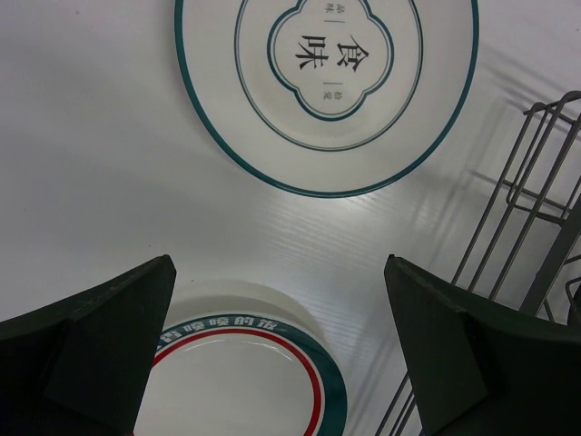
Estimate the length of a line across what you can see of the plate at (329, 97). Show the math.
Actual span ~ 18.9 cm
Edge pixels: (191, 98), (465, 98)
Span in the image = 465 - 191 = 274 px
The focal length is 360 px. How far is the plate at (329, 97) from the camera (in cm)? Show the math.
Depth = focal length * actual span / span in the image = 360 * 18.9 / 274 = 24.8 cm
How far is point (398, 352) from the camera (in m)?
0.32
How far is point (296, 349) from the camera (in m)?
0.28
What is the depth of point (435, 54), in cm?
25.2
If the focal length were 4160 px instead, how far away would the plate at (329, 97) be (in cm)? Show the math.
Depth = focal length * actual span / span in the image = 4160 * 18.9 / 274 = 286.9 cm
